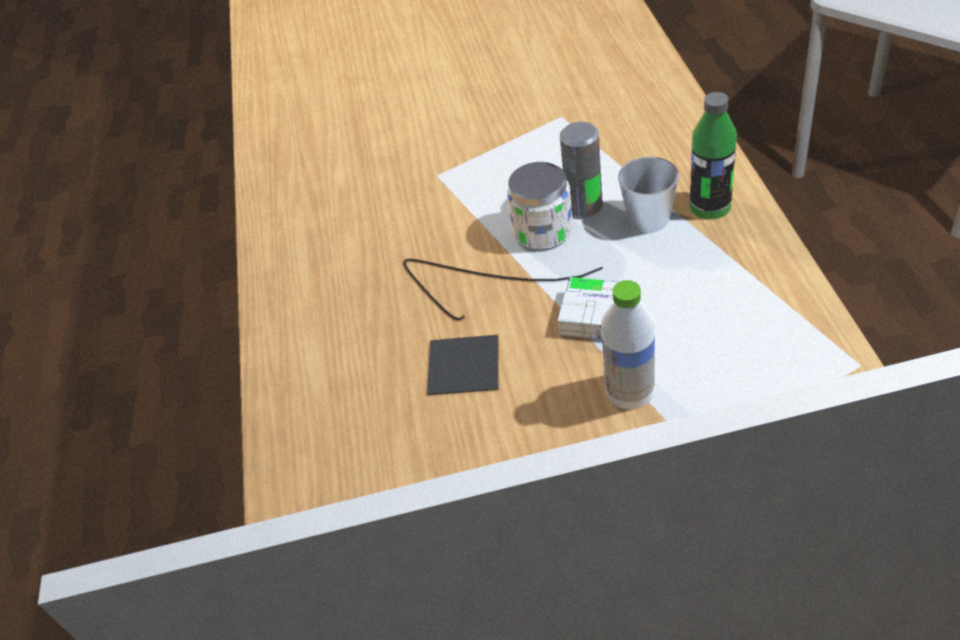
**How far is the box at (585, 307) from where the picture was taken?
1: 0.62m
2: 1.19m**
2

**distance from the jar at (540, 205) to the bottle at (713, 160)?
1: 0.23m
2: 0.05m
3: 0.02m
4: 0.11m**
1

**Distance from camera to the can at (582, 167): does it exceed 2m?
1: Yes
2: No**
2

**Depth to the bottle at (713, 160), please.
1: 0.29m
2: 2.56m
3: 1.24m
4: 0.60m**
3

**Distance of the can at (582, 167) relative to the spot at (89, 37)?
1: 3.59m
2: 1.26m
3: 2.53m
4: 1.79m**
3

